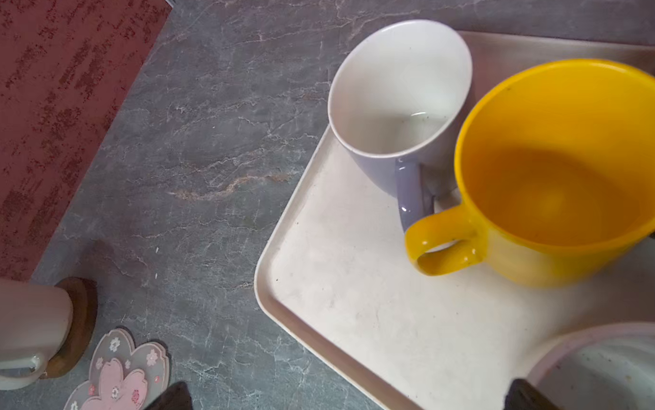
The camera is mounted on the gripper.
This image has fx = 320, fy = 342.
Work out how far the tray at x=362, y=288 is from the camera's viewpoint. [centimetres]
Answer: Depth: 24.6cm.
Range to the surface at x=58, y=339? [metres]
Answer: Looks like 0.366m.
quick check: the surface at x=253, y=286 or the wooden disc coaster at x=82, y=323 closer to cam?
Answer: The surface at x=253, y=286 is in front.
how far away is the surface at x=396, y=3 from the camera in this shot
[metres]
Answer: The depth is 0.336m.
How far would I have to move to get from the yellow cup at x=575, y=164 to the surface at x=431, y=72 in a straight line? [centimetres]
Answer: It's about 10.1cm.
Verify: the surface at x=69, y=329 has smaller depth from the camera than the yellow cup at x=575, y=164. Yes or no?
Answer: No
